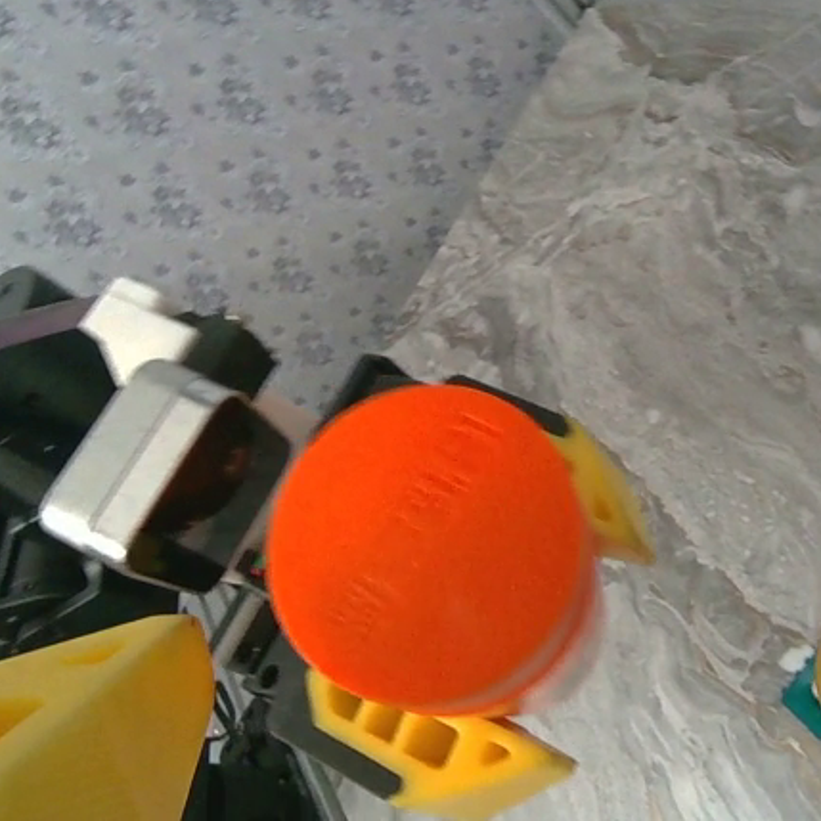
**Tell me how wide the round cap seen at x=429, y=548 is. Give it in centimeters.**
5.0

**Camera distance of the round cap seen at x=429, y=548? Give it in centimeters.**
11.2

